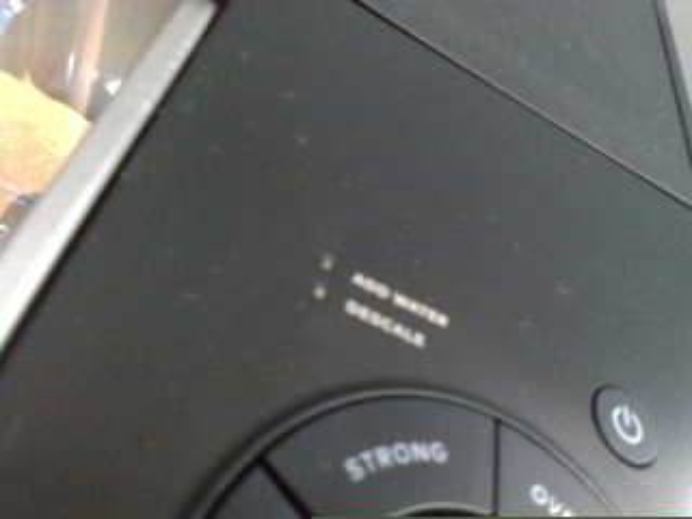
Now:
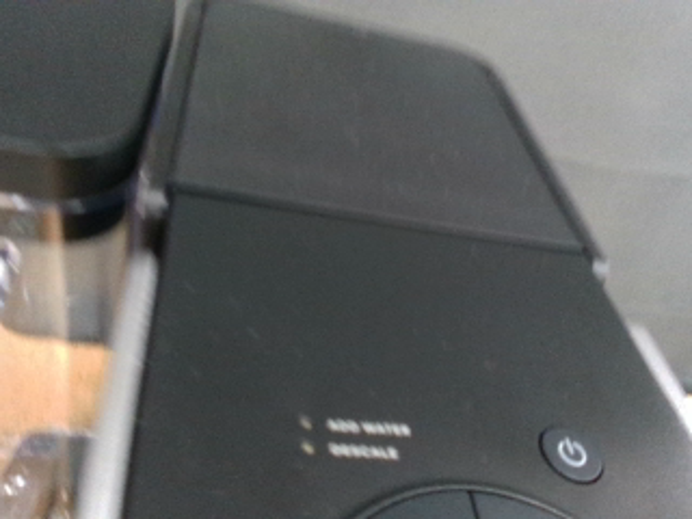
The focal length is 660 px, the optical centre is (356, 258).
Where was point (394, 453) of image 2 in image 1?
[420, 339]
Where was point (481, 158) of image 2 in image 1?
[619, 70]
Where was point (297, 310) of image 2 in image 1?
[360, 135]
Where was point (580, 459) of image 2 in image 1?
[634, 436]
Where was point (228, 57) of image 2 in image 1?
out of view
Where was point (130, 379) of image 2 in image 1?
[131, 122]
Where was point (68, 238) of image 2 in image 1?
out of view
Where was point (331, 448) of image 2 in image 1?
[347, 304]
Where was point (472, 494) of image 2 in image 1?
[499, 424]
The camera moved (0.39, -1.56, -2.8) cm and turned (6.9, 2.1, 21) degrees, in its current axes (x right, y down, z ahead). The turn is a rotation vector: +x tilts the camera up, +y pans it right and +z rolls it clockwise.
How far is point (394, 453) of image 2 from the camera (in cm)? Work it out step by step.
Same point in image 1: (420, 339)
Lens distortion: small
With the camera's turn undone = (420, 339) rotated by (-6.9, -2.1, -21) degrees = (437, 394)
Disparity in y = 394 − 453 = -59 px
Pixels from centre = 394 − 258 = 136 px
Depth = (focal length × move down − pixels from centre × move ahead) / disparity = (660 × (-1.56) − 136 × (-2.8)) / (-59) = (-1029.6 − (-380.8)) / (-59) = -648.8 / (-59) = 11.0 cm
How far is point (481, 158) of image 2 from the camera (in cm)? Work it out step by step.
Same point in image 1: (619, 70)
Lens distortion: small
With the camera's turn undone = (619, 70) rotated by (-6.9, -2.1, -21) degrees = (517, 81)
Disparity in y = 81 − 158 = -77 px
Pixels from centre = 81 − 258 = -177 px
Depth = (focal length × move down − pixels from centre × move ahead) / disparity = (660 × (-1.56) − (-177) × (-2.8)) / (-77) = (-1029.6 − 495.6) / (-77) = -1525.2 / (-77) = 19.8 cm
